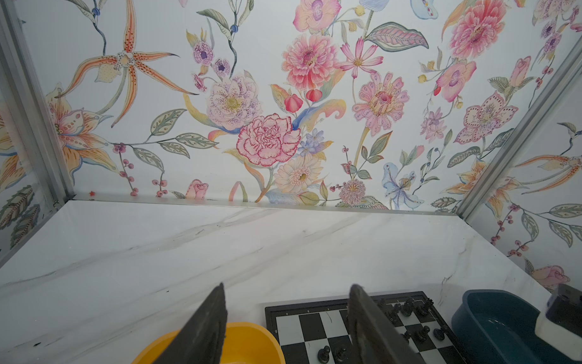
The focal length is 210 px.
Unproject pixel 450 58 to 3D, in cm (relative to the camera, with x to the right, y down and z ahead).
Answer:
(39.3, -28.5, 52.5)

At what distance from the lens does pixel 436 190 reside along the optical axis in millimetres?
752

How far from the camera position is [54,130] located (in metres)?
0.414

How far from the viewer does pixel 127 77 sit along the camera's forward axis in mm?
401

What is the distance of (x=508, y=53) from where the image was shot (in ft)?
1.773

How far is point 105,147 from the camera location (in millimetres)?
454

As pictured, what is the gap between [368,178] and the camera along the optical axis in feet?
2.178

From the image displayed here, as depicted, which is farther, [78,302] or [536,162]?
[536,162]

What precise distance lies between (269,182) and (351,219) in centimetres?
25.2

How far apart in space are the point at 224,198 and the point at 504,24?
792mm

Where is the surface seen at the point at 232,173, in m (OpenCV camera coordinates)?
(-0.153, -0.021, 0.552)

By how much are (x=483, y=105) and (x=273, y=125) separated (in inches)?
23.78

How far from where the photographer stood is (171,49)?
0.395 metres

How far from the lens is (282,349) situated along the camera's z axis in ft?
0.975

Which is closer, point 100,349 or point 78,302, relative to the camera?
point 100,349

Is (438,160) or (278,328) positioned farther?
(438,160)

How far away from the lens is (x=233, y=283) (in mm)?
379

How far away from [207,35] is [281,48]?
14.5 cm

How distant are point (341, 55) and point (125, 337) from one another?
59.3 centimetres

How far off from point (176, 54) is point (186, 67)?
0.027 m

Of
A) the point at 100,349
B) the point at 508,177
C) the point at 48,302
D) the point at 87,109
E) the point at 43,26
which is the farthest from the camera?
the point at 508,177

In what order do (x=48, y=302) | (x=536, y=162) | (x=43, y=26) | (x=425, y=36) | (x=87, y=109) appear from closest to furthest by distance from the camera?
1. (x=48, y=302)
2. (x=43, y=26)
3. (x=87, y=109)
4. (x=425, y=36)
5. (x=536, y=162)

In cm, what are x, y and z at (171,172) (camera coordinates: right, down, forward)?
(-29.0, -2.2, 51.3)
